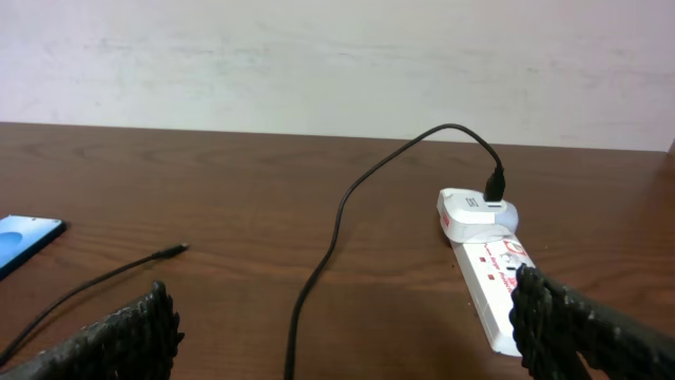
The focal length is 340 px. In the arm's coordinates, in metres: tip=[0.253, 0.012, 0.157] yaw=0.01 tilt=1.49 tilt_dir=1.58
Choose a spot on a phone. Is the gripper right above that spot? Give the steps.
Phone: at (29, 232)
Spot straight below the gripper: below the picture
Offset right in the picture ≈ -0.320 m
Offset up in the picture ≈ 0.222 m
Picture right, in the arm's axes = (cos(yaw), sin(yaw)) = (cos(0.01), sin(0.01)) = (1.000, 0.010)
Picture up, in the arm's axes = (-sin(yaw), cos(yaw)) = (-0.010, 1.000)
Move = offset right * picture right + offset up * picture up = -0.320 * (1.000, 0.010) + 0.222 * (-0.010, 1.000) = (-0.322, 0.219) m
Goal = tip + move = (0.253, 0.012) + (-0.322, 0.219) = (-0.069, 0.231) m
Distance to move = sqrt((-0.322)^2 + 0.219^2) = 0.389 m
Lined up (within 0.02 m)? 0.389 >= 0.02, so no
